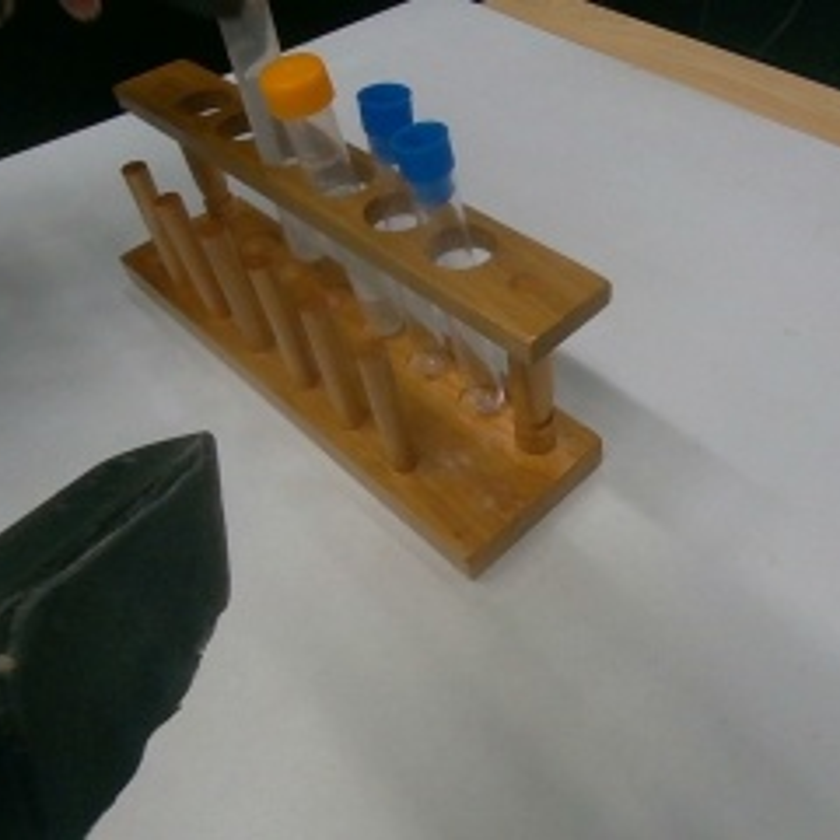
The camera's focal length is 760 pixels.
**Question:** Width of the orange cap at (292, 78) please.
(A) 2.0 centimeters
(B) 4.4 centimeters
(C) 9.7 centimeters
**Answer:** (A) 2.0 centimeters

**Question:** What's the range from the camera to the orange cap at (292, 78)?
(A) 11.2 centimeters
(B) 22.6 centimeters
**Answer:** (B) 22.6 centimeters

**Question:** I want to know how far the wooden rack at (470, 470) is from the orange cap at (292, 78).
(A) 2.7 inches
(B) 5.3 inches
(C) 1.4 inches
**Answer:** (B) 5.3 inches

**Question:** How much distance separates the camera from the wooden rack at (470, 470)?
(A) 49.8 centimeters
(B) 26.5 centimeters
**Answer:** (B) 26.5 centimeters

